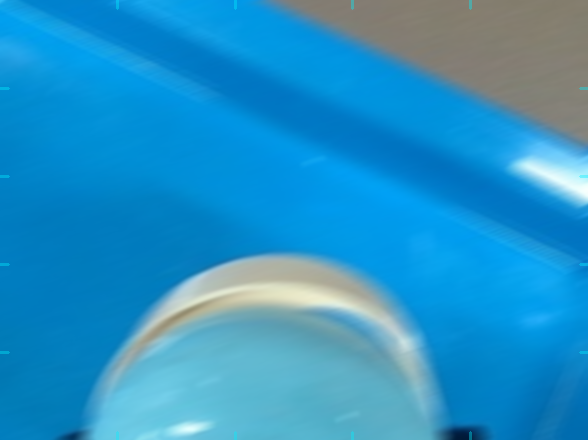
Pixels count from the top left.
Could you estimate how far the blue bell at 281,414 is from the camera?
That's 11.7 cm.
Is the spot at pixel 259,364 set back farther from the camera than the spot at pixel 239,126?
No
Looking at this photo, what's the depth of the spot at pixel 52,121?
Depth: 22.0 cm.
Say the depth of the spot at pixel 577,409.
Roughly 20.7 cm from the viewpoint.
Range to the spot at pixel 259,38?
18.5 cm or so.
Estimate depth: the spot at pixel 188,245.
That's 21.9 cm.
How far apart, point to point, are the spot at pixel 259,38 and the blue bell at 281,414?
My estimate is 9.5 cm.
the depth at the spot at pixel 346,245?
That's 21.6 cm.
